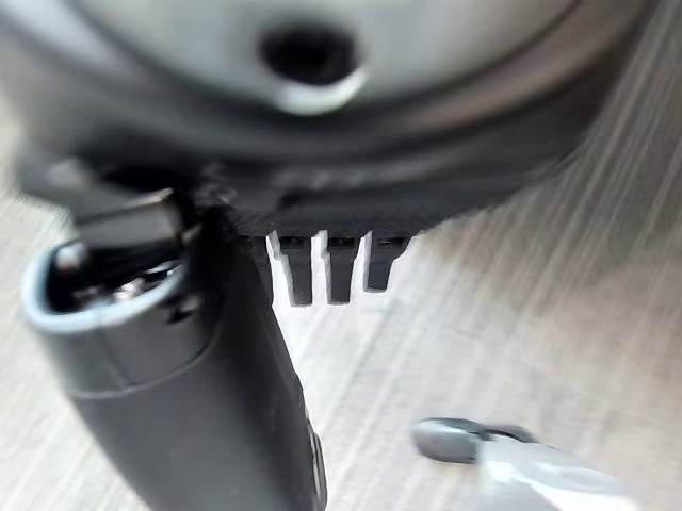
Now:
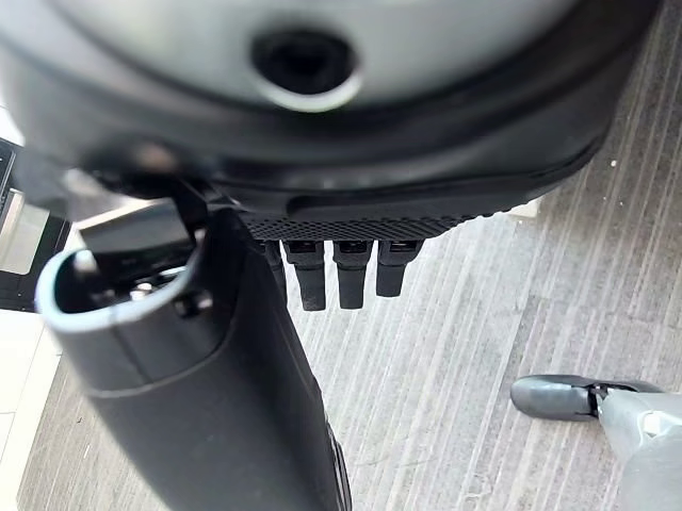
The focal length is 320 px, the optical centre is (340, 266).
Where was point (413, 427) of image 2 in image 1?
hidden
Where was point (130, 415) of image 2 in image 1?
on the gripper
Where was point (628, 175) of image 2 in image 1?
hidden
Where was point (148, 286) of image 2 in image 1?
moved
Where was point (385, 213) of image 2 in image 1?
on the gripper
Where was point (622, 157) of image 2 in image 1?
hidden
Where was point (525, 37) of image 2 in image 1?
on the gripper
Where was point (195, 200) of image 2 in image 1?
on the gripper
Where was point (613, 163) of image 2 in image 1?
hidden
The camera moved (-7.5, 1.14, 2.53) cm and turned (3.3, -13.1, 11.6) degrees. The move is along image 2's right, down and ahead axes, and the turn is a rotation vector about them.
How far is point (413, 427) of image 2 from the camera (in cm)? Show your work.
Match in image 1: hidden, so can't triangulate
Depth by eye ~ 55.3 cm
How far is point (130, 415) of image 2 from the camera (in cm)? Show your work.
Match in image 1: it moves with the camera, so can't triangulate
Depth by eye ~ 4.8 cm
